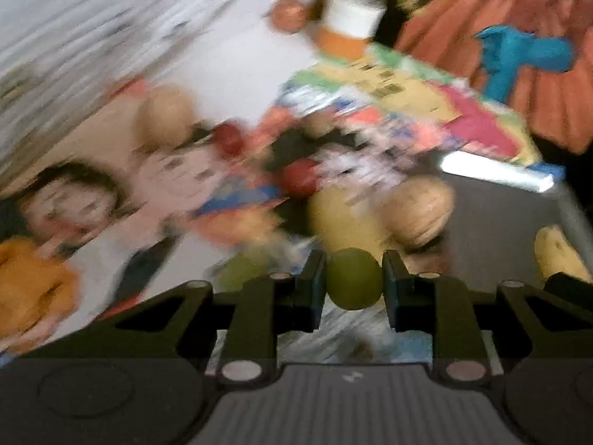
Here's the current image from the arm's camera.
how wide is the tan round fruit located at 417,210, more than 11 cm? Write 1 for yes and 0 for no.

0

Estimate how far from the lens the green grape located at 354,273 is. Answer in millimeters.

144 mm

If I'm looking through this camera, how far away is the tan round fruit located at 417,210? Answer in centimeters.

28.4 cm

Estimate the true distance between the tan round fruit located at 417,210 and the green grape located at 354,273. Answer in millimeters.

148 mm

